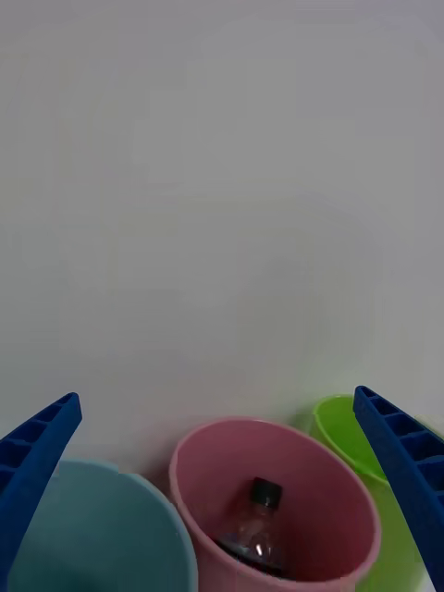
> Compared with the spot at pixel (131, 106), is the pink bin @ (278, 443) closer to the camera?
Nope.
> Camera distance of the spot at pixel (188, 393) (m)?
0.325 m.
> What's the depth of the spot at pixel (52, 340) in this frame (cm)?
24.6 cm.
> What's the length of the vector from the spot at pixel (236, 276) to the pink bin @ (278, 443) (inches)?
6.9 in.
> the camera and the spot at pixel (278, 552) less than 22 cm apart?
Nope.
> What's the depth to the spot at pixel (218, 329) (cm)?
32.3 cm.
